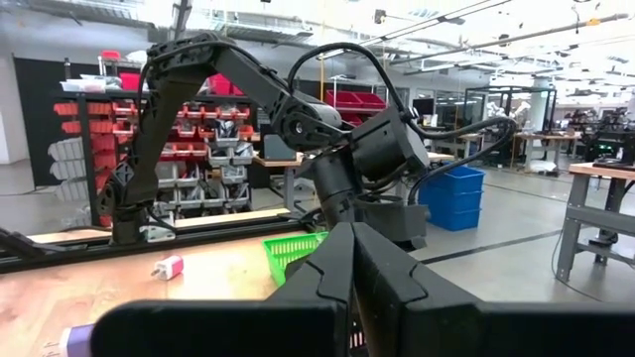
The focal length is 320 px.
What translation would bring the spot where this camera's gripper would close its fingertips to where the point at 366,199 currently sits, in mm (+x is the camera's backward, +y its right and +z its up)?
(-240, 41, -3)

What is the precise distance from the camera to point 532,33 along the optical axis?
4689 millimetres

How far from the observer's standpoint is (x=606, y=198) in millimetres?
2391

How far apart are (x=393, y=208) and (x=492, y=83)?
6221 millimetres

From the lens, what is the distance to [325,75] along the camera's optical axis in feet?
17.167

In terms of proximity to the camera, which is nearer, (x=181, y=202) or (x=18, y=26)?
(x=181, y=202)

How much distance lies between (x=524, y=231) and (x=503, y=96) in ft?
10.780

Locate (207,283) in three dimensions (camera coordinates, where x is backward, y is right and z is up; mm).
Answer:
(-521, -181, -169)

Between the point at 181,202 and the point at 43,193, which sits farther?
the point at 43,193

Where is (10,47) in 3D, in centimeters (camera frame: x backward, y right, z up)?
(-389.0, -376.8, 162.3)

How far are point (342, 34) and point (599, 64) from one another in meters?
4.151

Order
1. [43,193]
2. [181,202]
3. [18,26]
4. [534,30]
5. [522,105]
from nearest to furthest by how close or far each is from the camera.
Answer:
[181,202] < [43,193] < [18,26] < [534,30] < [522,105]

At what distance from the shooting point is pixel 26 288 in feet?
1.609

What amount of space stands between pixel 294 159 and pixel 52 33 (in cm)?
397.7

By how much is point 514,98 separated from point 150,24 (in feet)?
19.394

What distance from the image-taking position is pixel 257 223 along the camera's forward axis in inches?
30.20

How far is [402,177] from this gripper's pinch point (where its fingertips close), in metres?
0.249

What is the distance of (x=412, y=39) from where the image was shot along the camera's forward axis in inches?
202.38

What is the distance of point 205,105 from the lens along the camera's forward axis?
7.042 feet

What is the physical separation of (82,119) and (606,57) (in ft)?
22.825

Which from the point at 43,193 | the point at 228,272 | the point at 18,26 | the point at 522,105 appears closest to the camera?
the point at 228,272

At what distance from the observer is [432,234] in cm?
308.0

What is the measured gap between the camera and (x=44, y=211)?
9.592 feet

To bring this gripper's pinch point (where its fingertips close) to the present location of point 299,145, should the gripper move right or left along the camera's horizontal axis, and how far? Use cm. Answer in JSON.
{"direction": "left", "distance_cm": 3.4}

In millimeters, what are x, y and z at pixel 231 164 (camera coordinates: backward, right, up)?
(-2234, -608, 110)

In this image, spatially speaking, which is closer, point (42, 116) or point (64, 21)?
point (42, 116)

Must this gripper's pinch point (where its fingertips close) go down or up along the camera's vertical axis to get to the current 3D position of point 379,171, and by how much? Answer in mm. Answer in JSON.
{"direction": "up", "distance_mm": 28}
